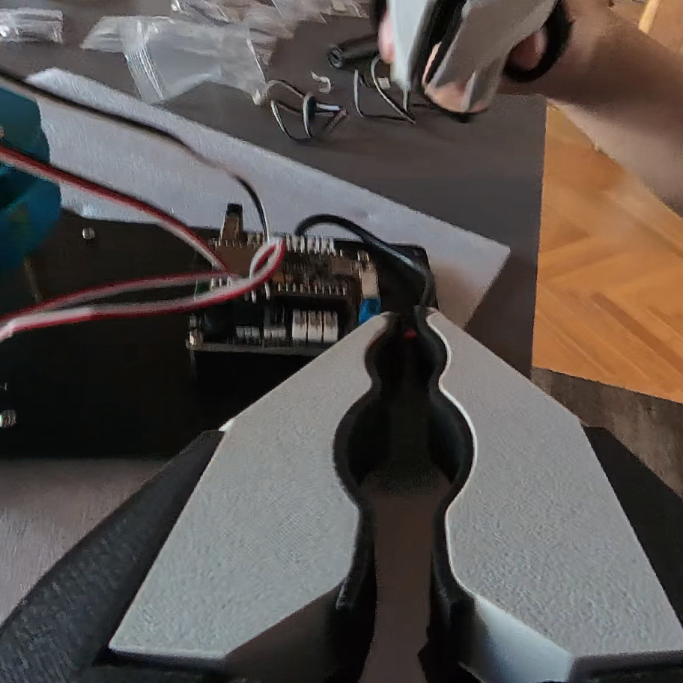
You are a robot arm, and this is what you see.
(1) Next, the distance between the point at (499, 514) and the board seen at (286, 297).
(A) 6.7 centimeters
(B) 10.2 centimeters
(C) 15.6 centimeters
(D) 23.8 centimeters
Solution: C
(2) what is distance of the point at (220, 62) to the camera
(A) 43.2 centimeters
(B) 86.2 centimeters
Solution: A
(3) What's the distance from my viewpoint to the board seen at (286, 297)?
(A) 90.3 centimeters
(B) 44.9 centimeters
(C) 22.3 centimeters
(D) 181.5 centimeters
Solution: C
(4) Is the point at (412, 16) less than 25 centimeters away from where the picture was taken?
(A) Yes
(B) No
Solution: A
